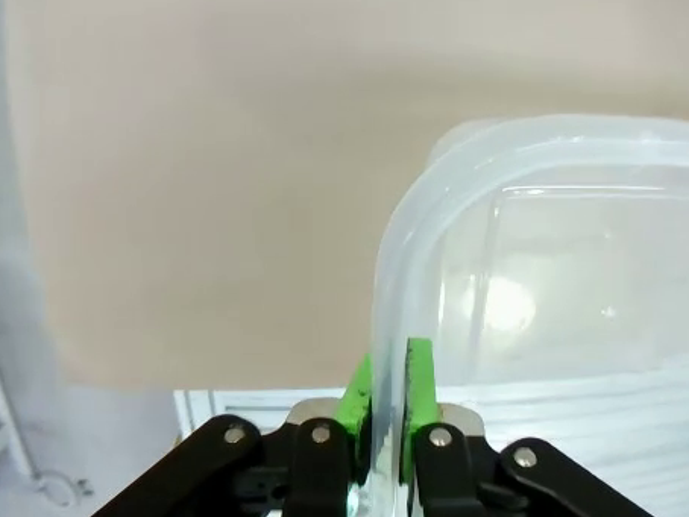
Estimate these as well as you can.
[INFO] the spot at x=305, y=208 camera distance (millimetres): 384
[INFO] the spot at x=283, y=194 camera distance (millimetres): 381
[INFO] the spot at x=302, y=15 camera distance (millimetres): 336
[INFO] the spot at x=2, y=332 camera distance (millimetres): 1425
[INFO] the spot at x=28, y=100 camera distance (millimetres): 359
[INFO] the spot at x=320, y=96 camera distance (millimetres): 355
